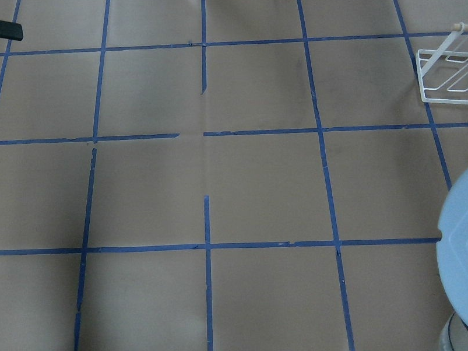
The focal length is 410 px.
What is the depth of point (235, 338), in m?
0.71
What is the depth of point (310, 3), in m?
1.02
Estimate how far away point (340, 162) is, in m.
0.84
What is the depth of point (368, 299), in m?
0.73
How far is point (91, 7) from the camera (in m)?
1.05
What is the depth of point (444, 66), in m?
0.91
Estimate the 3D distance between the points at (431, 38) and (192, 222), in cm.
69.9
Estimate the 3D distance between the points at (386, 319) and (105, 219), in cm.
55.1
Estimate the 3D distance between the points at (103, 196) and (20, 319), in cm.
26.7
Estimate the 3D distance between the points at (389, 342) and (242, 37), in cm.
69.8
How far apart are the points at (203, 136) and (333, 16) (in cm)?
45.0
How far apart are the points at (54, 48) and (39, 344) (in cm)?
65.3
